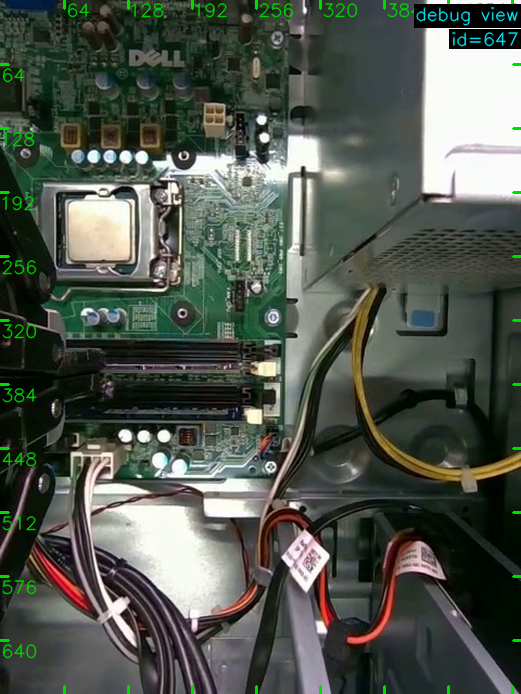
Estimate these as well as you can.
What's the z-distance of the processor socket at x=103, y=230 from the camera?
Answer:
199 mm
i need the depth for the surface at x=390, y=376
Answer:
221 mm
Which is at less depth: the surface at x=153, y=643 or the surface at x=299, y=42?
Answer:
The surface at x=153, y=643
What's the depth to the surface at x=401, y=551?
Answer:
160 mm
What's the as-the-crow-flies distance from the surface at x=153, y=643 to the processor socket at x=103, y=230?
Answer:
172 mm
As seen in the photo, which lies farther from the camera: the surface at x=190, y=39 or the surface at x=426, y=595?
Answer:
The surface at x=190, y=39
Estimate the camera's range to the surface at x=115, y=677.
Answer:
231 mm
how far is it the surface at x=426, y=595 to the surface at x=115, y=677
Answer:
183 mm
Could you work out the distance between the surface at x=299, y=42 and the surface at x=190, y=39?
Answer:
53 mm
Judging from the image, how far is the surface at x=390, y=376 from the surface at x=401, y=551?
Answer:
87 mm
